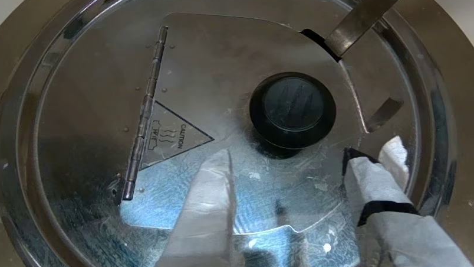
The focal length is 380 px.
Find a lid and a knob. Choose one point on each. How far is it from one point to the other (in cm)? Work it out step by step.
Lid: pixel (86, 112), depth ≈ 19.8 cm
Knob: pixel (293, 108), depth ≈ 19.5 cm
Gap across the image ≈ 10.8 cm
Depth gap = 19.8 - 19.5 = 0.3 cm
Straight-line distance = sqrt(gap across the image^2 + depth gap^2) = sqrt(10.8^2 + 0.3^2) = 10.8 cm
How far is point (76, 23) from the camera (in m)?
0.22
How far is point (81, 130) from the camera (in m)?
0.19
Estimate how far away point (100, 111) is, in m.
0.20
